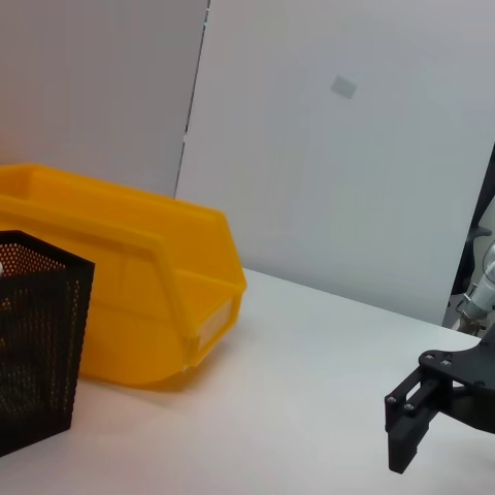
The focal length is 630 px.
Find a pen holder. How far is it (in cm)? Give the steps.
Position in the image: (36, 351)
Edge pixels: (46, 243), (46, 437)
Size in the image = 437 - 243 = 194 px
Physical size ≈ 11.7 cm
Distance = focal length · physical size / size in the image = 630 · 11.7 / 194 = 38.0 cm
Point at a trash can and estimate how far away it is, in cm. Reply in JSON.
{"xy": [134, 299], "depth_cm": 44.0}
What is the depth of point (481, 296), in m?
1.97
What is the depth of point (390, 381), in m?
0.59
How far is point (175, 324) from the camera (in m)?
0.44
